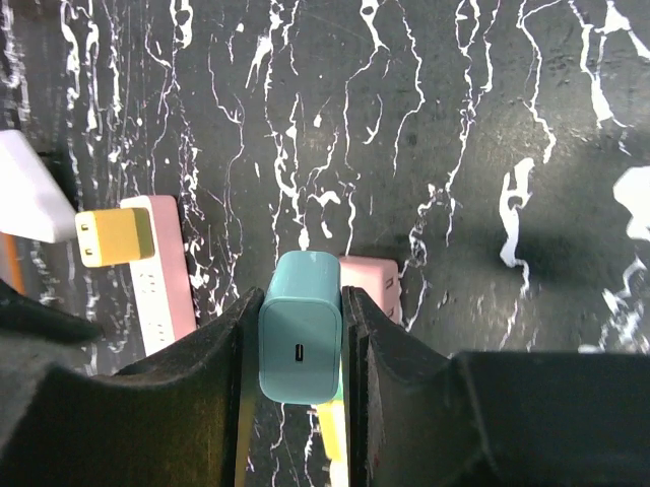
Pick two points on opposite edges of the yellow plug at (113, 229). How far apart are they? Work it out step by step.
True span ≈ 4.0 cm
Opposite edges: (111, 209), (118, 263)
Span in the image = √((118 - 111)² + (263 - 209)²) = 54 px
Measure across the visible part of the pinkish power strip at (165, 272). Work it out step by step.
True span ≈ 4.7 cm
Opposite edges: (132, 277), (186, 269)
Span in the image = √((186 - 132)² + (277 - 269)²) = 55 px
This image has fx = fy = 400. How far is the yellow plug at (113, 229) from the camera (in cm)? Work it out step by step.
Depth = focal length · true span / span in the image = 400 · 4.0 / 54 = 29.6 cm
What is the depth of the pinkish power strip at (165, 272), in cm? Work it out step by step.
Depth = focal length · true span / span in the image = 400 · 4.7 / 55 = 34.2 cm
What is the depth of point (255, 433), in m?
0.331
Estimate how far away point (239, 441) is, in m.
0.103
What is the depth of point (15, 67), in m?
0.459
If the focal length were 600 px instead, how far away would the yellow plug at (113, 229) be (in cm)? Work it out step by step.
Depth = focal length · true span / span in the image = 600 · 4.0 / 54 = 44.4 cm
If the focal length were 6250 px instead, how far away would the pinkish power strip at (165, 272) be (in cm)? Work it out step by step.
Depth = focal length · true span / span in the image = 6250 · 4.7 / 55 = 534.1 cm
